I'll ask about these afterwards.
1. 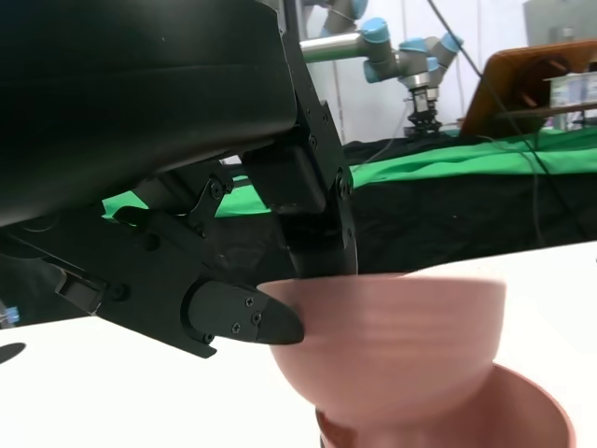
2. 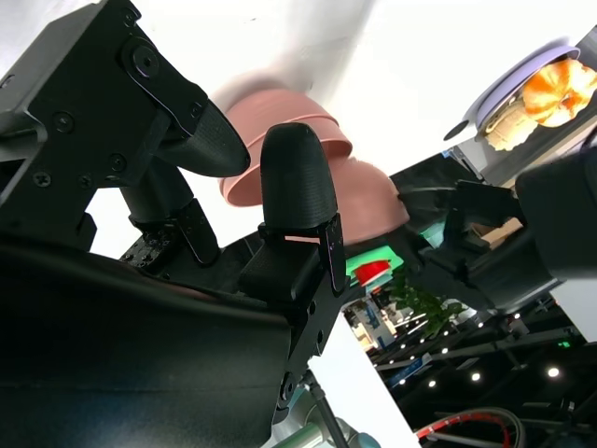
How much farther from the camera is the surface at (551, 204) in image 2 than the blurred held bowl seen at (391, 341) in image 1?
1.1 inches
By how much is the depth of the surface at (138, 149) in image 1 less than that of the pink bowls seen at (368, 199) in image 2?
9.0 inches
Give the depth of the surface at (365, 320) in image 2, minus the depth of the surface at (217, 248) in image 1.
188.3 inches
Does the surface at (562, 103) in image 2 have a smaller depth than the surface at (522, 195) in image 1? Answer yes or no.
Yes
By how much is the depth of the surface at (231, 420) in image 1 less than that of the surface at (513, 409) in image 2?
164.9 inches
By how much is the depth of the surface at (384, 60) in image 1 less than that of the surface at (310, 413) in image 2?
10.5 inches
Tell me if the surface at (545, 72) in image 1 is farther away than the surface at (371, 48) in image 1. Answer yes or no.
No
